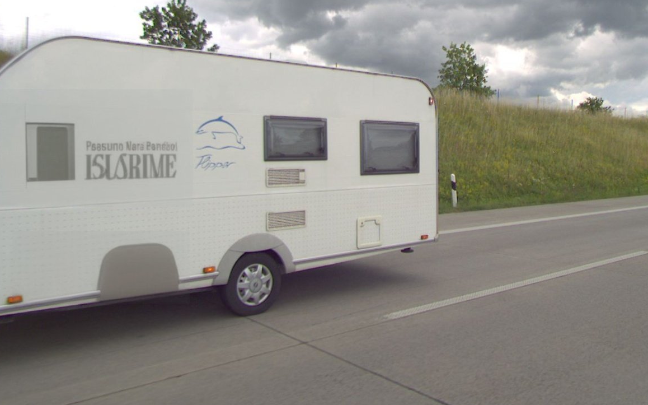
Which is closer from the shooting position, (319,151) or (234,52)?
(234,52)

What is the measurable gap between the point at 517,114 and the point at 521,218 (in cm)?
2320

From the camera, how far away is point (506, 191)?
2329 centimetres

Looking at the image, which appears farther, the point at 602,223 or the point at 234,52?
the point at 602,223

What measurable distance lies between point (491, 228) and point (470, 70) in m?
35.2

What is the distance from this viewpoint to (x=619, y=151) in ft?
120

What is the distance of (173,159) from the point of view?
501 cm

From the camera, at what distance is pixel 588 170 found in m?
29.2

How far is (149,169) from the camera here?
5.10 meters

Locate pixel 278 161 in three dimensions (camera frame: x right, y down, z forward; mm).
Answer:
(-441, -398, 5635)

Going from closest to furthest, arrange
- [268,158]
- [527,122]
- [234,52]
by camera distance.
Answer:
[234,52] → [268,158] → [527,122]

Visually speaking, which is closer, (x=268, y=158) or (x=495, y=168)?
(x=268, y=158)

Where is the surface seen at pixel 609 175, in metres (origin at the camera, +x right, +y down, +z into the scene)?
(16.12, -1.45, 30.13)

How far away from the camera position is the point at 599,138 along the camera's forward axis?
38042 mm

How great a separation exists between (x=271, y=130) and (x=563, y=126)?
36294mm

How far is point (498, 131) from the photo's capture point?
31416mm

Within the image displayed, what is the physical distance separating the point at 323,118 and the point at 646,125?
5449 centimetres

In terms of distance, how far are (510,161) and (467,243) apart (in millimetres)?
18922

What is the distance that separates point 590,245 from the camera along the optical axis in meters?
9.34

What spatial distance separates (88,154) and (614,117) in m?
51.0

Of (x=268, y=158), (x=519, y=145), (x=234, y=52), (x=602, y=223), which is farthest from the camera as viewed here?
(x=519, y=145)

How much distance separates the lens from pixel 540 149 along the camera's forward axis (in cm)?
3054

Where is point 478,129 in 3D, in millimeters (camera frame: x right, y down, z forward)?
(8611, -3904, 30132)
